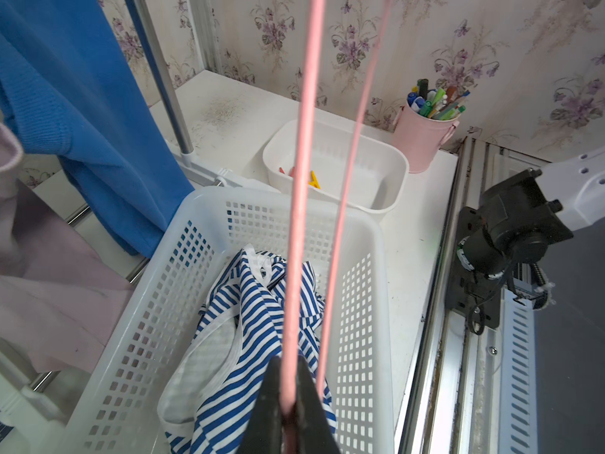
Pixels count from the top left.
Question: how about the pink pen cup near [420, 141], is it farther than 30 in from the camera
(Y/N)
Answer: N.

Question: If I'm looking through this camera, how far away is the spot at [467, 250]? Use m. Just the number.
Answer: 0.412

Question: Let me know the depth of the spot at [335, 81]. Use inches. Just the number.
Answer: 26.1

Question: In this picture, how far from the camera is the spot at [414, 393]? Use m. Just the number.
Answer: 0.334

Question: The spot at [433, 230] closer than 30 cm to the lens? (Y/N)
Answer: N.

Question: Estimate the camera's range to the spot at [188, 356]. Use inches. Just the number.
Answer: 9.8

